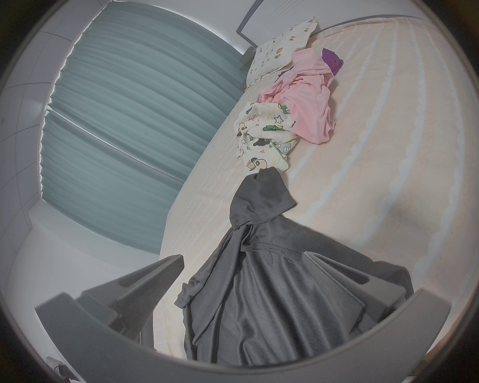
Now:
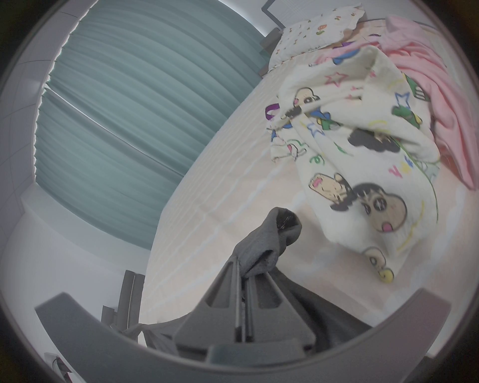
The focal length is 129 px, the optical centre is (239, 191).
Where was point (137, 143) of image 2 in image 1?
[140, 156]
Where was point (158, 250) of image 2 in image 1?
[167, 239]
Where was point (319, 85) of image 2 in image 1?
[246, 121]
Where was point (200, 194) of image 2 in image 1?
[199, 187]
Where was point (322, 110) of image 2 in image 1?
[248, 132]
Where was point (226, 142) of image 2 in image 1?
[215, 150]
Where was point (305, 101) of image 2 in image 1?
[242, 129]
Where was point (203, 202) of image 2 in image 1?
[202, 191]
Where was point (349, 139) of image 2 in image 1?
[254, 143]
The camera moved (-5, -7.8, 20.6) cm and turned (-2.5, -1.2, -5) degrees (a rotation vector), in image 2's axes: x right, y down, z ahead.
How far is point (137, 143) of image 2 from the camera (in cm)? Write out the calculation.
Same point in image 1: (140, 156)
Lens distortion: too large to triangulate
Depth by eye ~ 107.6 cm
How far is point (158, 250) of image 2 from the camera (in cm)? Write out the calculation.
Same point in image 1: (167, 239)
Lens distortion: too large to triangulate
Depth by eye ~ 62.3 cm
